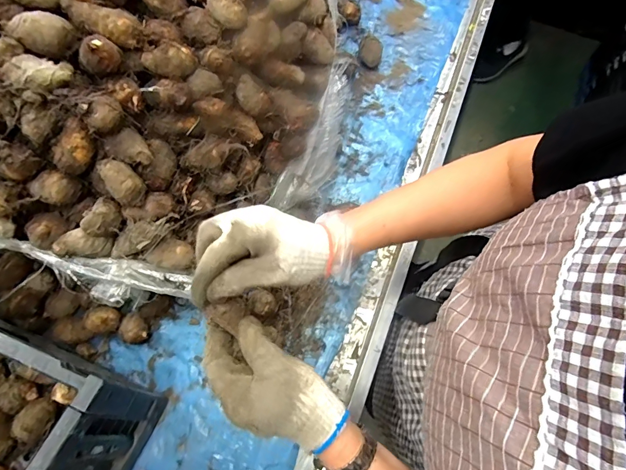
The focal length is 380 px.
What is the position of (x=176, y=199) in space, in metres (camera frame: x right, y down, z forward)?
(-0.169, -0.044, 0.472)

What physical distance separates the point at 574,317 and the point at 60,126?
1.561 feet

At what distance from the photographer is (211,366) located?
338 mm

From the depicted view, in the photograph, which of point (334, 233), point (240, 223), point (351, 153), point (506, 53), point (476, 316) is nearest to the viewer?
point (476, 316)

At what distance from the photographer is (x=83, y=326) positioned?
1.729ft

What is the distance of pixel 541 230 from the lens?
0.863 feet

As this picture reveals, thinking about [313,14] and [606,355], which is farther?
[313,14]

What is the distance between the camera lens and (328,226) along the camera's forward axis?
0.375m

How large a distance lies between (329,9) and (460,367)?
0.472 metres

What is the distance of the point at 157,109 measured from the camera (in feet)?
1.445

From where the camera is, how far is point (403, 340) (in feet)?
1.538

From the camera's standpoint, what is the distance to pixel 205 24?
435 mm

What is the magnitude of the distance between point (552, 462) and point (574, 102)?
1.602 meters

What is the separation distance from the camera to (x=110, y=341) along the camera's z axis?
0.546 m

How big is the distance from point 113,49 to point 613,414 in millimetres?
481

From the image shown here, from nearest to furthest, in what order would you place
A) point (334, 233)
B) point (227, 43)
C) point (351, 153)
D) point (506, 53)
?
point (334, 233) → point (227, 43) → point (351, 153) → point (506, 53)

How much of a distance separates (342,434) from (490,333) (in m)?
0.154

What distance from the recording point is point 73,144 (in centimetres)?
39.7

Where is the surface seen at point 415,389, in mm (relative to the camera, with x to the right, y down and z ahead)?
(113, 170, 410)

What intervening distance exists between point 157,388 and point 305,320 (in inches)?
8.90

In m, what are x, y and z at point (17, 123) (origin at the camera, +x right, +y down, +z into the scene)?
(-0.296, -0.111, 0.384)

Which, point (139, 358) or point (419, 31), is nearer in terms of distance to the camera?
point (139, 358)

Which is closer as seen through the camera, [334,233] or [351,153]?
[334,233]
